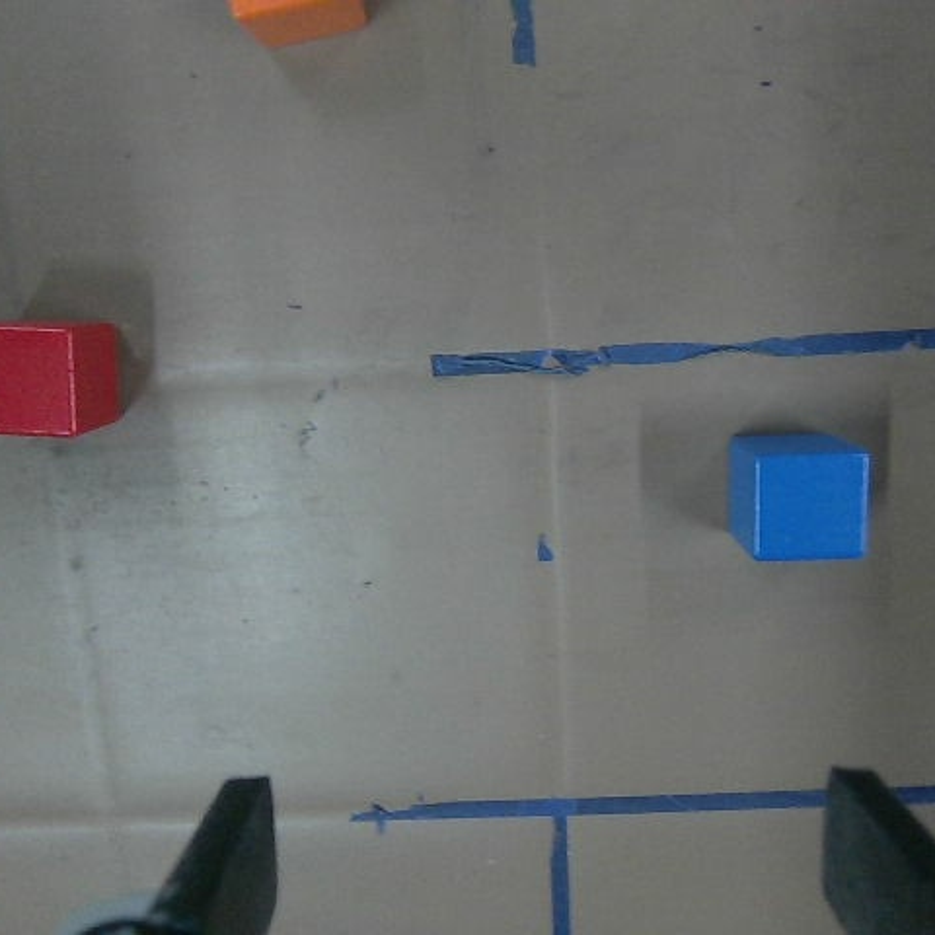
To set a block down between the red block at pixel [41, 378] and the blue block at pixel [799, 487] in the image, which side of the blue block at pixel [799, 487] should it go on, right or left?
Left.
If this image were rotated 180 degrees, which side of the gripper would the blue block at pixel [799, 487] be on, right or left?
Left.
